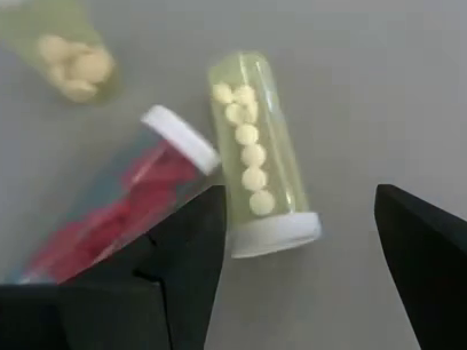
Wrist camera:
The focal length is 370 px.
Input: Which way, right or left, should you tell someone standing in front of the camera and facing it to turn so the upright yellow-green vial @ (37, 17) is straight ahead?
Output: Right.
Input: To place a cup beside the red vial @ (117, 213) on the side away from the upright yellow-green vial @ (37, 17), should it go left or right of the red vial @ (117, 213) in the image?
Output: Right.
